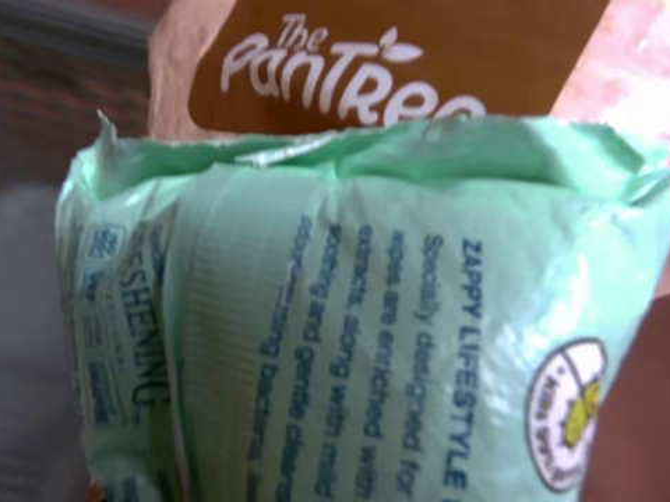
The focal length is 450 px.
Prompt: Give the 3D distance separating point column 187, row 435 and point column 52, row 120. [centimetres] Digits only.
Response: 46.5

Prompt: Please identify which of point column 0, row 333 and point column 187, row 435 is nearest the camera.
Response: point column 187, row 435

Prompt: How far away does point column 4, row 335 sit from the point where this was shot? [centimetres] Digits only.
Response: 42.4

